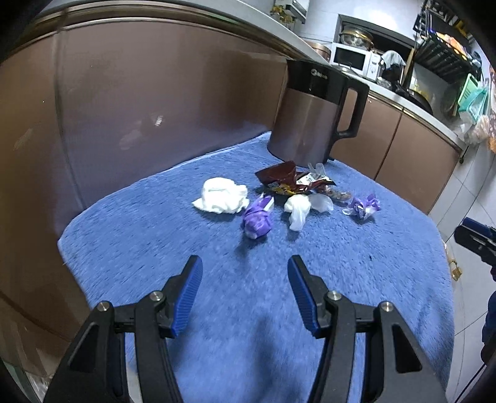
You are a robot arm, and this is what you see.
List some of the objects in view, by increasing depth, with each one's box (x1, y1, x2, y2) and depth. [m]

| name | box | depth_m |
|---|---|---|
| purple candy wrapper | [242, 194, 274, 239] | 0.206 |
| white crumpled tissue | [192, 177, 249, 214] | 0.242 |
| white crumpled tissue | [284, 193, 333, 231] | 0.244 |
| brown plastic snack wrapper | [255, 161, 335, 196] | 0.265 |
| purple candy wrapper | [343, 193, 381, 221] | 0.272 |

